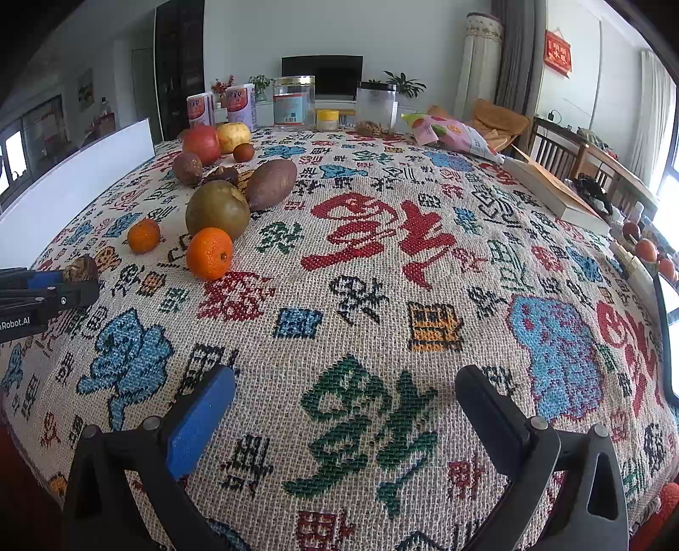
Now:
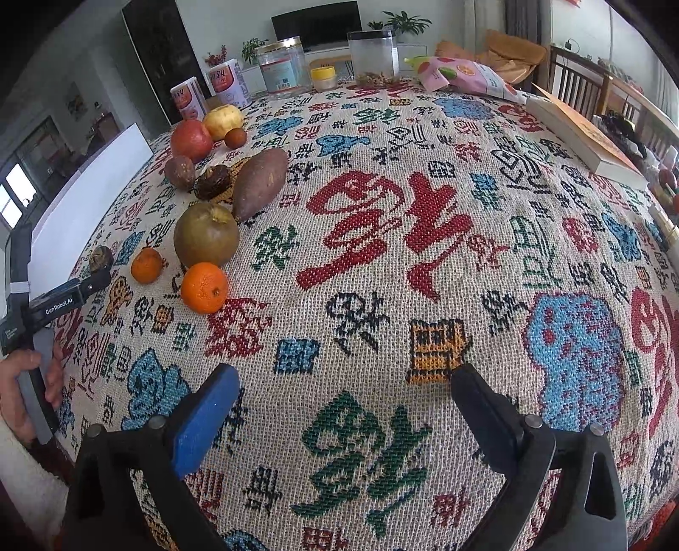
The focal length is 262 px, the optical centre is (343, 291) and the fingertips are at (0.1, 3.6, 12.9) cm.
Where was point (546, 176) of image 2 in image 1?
[518, 215]
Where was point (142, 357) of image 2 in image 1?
[120, 316]
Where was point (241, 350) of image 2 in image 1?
[238, 315]
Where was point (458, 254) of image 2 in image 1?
[445, 259]
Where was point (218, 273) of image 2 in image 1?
[229, 241]
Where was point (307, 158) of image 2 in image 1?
[310, 178]
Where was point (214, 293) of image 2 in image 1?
[221, 256]
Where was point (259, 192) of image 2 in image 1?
[272, 190]
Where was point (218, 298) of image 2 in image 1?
[224, 264]
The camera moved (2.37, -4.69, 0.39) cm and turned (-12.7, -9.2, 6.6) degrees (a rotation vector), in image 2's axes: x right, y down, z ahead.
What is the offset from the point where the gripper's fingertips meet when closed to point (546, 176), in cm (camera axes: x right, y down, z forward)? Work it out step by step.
In image 1: (518, 215)
Lens distortion: too large to triangulate
Depth ≈ 17.1 cm
Right of the camera ≈ 19.0 cm
Down from the camera ≈ -10.8 cm
From the fingertips = (right, down, depth) - fingertips = (19.0, -10.8, 17.1) - (0.1, 3.6, 12.9) = (18.9, -14.4, 4.2) cm
Is that point where the fingertips would close? no
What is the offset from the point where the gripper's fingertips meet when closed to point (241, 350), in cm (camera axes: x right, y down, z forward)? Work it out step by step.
In image 1: (238, 315)
Lens distortion: small
Without the rotation = (238, 315) rotated by (12.7, 9.2, -6.6) degrees = (284, 266)
Shift in y = 266 - 350 = -84 px
Pixels from centre = 266 - 291 = -25 px
Depth = (focal length × move down - pixels from centre × move ahead) / shift = (262 × (-4.69) - (-25) × 0.39) / (-84) = (-1228.78 - (-9.75)) / (-84) = -1219.03 / (-84) = 14.5 cm
Right of the camera ≈ -6.1 cm
Down from the camera ≈ 3.5 cm
From the fingertips = (right, down, depth) - fingertips = (-6.1, 3.5, 14.5) - (0.1, 3.6, 12.9) = (-6.2, -0.1, 1.6) cm
Is that point where the fingertips would close? no
